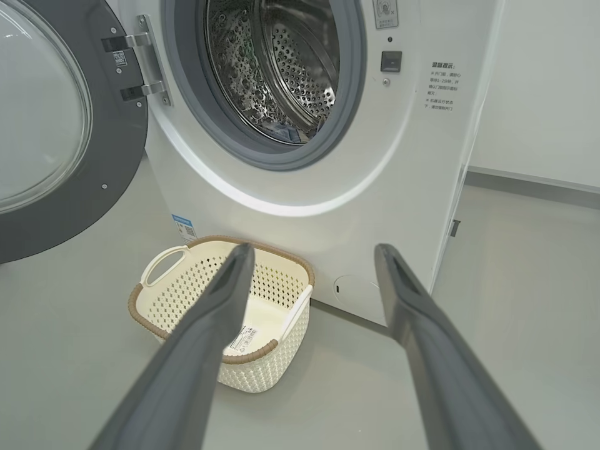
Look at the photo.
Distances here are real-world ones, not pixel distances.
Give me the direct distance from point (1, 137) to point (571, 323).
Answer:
1.014 meters or so.
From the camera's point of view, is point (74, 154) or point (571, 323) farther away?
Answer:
Point (571, 323) is the farther one.
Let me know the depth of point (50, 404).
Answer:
Looks like 0.515 meters.
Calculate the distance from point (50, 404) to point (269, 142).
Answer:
It's about 0.623 meters.
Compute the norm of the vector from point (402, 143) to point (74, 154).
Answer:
Straight line: 0.477 meters.
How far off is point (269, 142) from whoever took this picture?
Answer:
That's 0.575 meters.
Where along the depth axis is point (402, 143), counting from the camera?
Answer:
About 0.384 meters from the camera.
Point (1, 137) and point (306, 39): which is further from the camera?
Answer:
I think point (306, 39).
